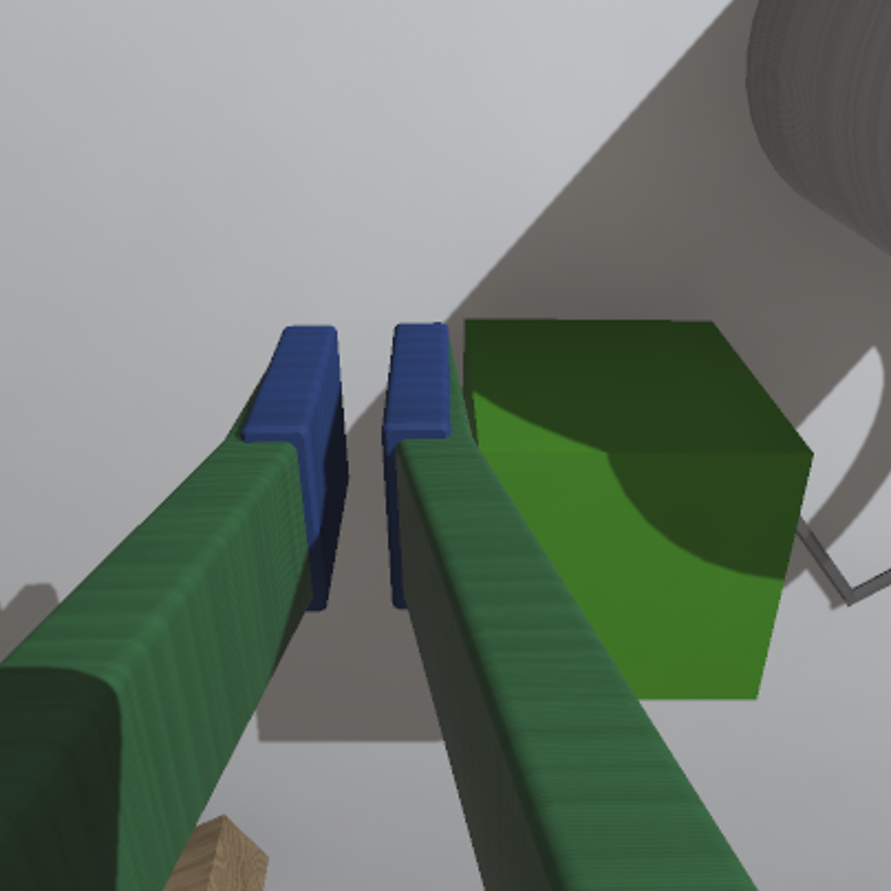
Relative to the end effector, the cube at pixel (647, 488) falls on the right.
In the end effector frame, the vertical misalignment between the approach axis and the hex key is 10.9 cm down.
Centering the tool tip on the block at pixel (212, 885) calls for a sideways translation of 6.0 cm left.
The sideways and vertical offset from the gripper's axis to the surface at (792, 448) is 7.2 cm right and 3.0 cm down.
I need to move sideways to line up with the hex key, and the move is 12.8 cm right.
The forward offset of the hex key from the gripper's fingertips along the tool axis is 9.6 cm.
